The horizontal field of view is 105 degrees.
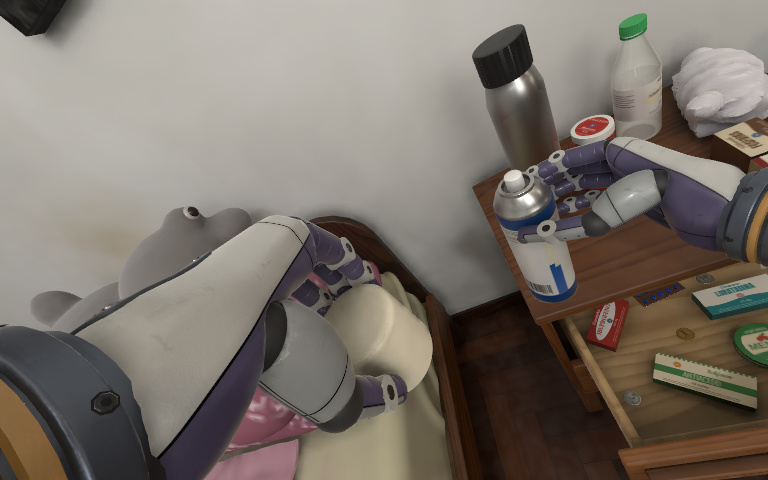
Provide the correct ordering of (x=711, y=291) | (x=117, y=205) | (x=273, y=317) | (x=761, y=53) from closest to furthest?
1. (x=273, y=317)
2. (x=711, y=291)
3. (x=761, y=53)
4. (x=117, y=205)

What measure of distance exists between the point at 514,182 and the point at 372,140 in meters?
0.48

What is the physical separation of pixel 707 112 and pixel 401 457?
76.1 centimetres

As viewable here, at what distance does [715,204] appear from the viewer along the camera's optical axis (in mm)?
184

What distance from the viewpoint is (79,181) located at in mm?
738

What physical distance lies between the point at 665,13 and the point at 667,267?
494mm

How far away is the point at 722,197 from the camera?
7.12 inches

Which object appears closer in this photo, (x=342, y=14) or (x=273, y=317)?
(x=273, y=317)

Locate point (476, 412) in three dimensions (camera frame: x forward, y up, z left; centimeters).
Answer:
(100.4, -58.7, -31.5)

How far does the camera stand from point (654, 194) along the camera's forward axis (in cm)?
20.9

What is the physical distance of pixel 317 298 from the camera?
198 millimetres

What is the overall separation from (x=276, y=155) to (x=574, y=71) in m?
0.68

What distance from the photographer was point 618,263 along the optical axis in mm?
462

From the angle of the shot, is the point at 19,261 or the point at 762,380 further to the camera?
the point at 19,261

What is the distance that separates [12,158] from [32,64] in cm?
27.4

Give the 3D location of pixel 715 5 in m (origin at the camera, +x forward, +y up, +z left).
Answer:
(0.545, 0.433, -0.613)

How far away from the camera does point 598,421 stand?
823mm

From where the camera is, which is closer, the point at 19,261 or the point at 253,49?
the point at 253,49

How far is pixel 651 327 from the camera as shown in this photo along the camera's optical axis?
1.756 feet

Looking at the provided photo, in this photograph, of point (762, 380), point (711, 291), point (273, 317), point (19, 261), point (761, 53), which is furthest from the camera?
point (19, 261)

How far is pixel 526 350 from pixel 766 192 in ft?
3.30

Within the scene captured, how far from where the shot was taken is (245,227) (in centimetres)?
69.3

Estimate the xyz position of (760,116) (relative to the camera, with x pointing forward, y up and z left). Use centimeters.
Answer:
(46.3, 19.4, -59.1)
